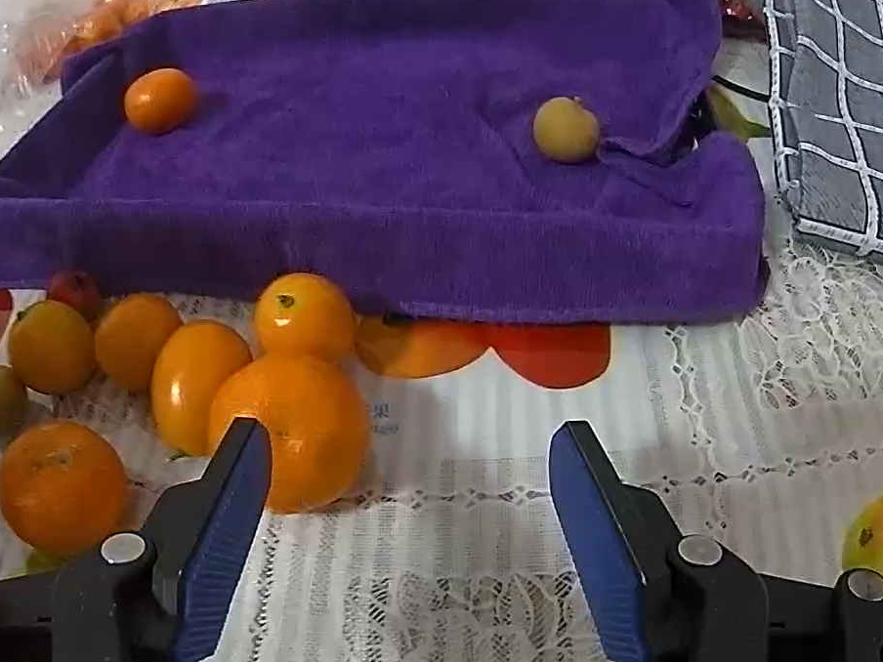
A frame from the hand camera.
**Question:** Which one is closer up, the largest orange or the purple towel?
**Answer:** The largest orange.

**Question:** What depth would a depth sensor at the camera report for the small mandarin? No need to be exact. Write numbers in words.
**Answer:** Twenty-nine centimetres.

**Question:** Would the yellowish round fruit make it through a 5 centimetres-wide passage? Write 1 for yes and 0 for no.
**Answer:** 1

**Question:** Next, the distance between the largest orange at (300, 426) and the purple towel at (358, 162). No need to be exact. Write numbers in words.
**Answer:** Fifteen centimetres.

